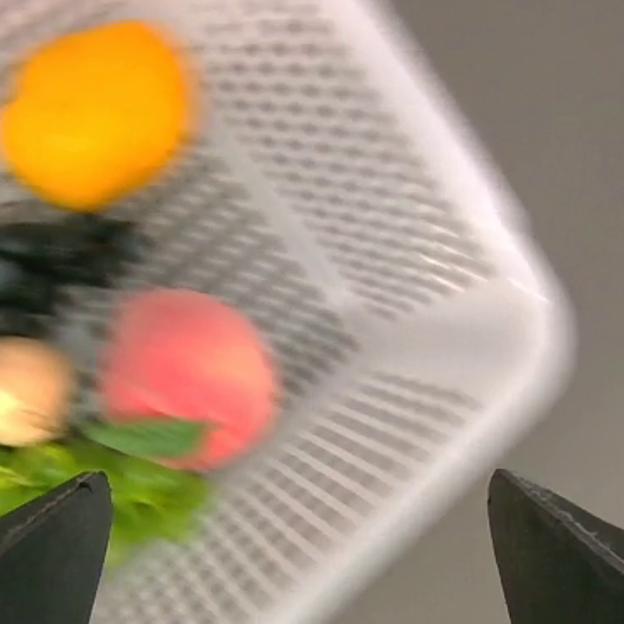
Say how far the orange at (95, 118) is from the white basket at (336, 203). Tell me briefly.
=> Roughly 11.3 centimeters in a straight line.
Is the orange at (95, 118) small enough across to fit a 5 centimeters opening? Return a boolean.
=> false
Would you say the white basket at (336, 203) or the orange at (95, 118) is farther from the camera? Answer in a sentence.
=> The farther one is the white basket.
